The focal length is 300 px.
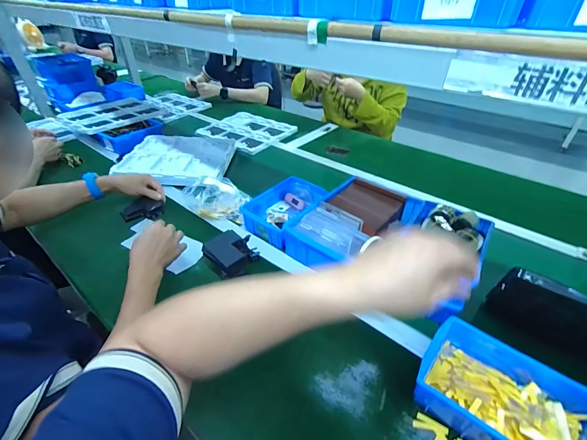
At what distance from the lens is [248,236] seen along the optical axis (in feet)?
2.093

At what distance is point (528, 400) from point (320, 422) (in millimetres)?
287

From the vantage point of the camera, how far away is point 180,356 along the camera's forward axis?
270mm

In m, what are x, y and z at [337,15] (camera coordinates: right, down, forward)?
(0.056, -0.263, 0.390)

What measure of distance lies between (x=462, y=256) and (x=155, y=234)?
1.543ft

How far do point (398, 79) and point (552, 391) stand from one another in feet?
1.531

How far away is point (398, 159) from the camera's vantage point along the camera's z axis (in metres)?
1.245

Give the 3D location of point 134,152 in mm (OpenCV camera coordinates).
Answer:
(-537, -228, 1014)

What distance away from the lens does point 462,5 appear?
307 mm

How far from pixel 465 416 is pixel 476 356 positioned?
0.118m

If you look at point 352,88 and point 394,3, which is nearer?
point 394,3

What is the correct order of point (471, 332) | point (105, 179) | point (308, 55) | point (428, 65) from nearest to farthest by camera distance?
point (428, 65) → point (308, 55) → point (471, 332) → point (105, 179)

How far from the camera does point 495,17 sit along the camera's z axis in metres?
0.294

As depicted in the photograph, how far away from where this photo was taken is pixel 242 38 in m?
0.478

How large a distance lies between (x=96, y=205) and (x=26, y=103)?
1.153 m

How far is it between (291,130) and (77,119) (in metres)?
0.842

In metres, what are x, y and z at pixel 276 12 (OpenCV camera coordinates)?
(-0.025, -0.301, 0.440)

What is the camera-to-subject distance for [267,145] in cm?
115.7

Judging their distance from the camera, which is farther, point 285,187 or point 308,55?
point 285,187

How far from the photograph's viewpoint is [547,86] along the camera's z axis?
27.2 centimetres

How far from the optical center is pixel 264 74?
1.685 m

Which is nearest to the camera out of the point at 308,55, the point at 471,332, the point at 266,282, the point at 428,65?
the point at 266,282

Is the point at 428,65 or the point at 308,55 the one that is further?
the point at 308,55
